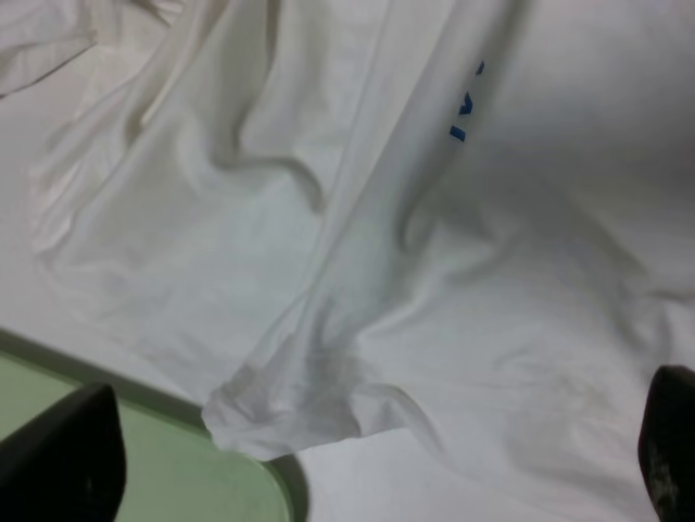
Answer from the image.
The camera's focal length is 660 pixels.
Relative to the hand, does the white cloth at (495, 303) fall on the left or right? right
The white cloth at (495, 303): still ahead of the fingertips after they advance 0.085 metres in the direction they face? yes
